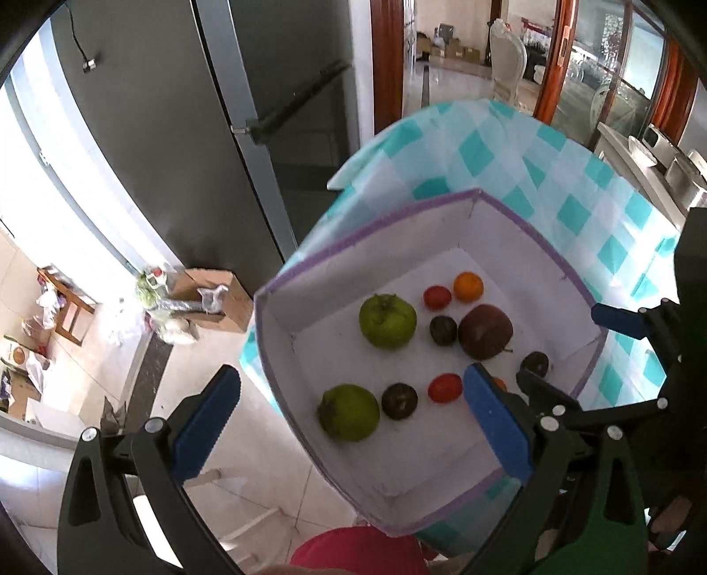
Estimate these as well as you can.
**Question:** Please identify which of point (158, 278) and point (368, 154) is nearest the camera.
**Answer:** point (368, 154)

**Question:** Could you figure out which of the cardboard carton at pixel (237, 304) and point (437, 442) is farther away?
**Answer:** the cardboard carton at pixel (237, 304)

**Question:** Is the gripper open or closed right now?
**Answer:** The gripper is open, with its blue pads spread apart.

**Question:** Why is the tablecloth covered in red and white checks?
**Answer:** The checks on the tablecloth are actually teal and white, not red and white.

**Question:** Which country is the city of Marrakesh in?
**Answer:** Marrakesh is in Morocco.

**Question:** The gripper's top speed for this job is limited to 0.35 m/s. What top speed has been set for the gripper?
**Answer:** The top speed is set to 0.35 m/s.

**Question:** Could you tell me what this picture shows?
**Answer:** A gripper with blue pads is held over a white, purple-rimmed box of assorted fruit and small tomatoes on a checked tablecloth, with a tiled room in the background.

